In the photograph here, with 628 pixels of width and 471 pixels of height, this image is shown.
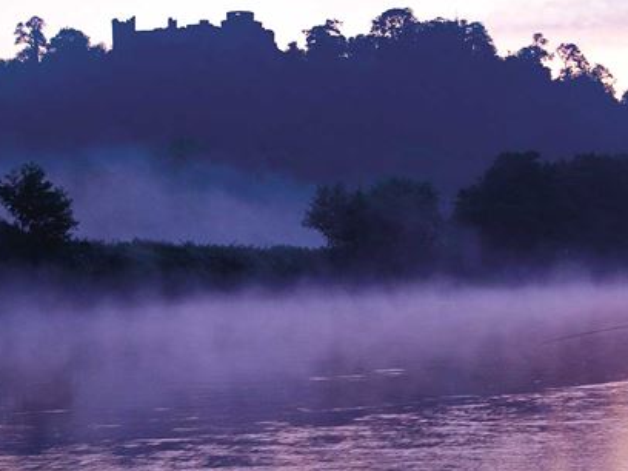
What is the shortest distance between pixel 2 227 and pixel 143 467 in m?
50.2

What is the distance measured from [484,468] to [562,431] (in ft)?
10.3

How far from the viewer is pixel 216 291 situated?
75873 mm

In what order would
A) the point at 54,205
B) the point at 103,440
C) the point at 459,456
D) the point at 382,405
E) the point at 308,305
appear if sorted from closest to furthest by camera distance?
the point at 459,456 → the point at 103,440 → the point at 382,405 → the point at 54,205 → the point at 308,305

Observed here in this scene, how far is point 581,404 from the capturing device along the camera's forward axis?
20452 millimetres

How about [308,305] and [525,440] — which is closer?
[525,440]

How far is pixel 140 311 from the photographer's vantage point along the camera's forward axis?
67.1 metres

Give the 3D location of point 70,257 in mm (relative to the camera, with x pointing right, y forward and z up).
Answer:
(-12566, 66090, -1156)

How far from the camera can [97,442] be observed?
1805cm

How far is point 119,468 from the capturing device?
609 inches

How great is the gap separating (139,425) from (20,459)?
338cm

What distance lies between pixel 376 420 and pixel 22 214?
49620mm

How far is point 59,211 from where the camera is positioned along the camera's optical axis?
219ft

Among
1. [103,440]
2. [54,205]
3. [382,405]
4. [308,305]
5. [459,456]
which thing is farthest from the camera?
[308,305]

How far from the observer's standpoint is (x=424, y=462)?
49.3 ft

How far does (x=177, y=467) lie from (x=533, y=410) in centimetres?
682

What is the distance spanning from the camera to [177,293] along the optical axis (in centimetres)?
7309

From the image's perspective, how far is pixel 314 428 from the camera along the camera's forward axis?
61.3 ft

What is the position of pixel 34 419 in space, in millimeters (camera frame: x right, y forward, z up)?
(-4687, 21574, -3099)

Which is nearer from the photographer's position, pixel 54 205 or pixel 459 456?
pixel 459 456

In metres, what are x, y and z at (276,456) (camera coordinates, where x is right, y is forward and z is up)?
(-0.47, 16.01, -2.81)

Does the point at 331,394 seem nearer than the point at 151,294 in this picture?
Yes

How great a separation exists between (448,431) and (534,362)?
12.9 m
